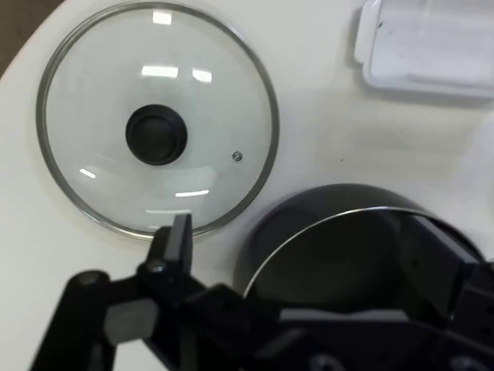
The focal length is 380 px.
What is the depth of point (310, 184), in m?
0.419
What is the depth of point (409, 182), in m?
0.419
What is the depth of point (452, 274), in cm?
12.6
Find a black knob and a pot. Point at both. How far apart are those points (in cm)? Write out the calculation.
Black knob: at (157, 133), depth ≈ 33.5 cm
Pot: at (317, 262), depth ≈ 43.4 cm
Gap in the image plane ≈ 21.4 cm
Depth gap = 43.4 − 33.5 = 9.9 cm
Straight-line distance = √(gap in the image plane² + depth gap²) = √(21.4² + 9.9²) = 23.6 cm
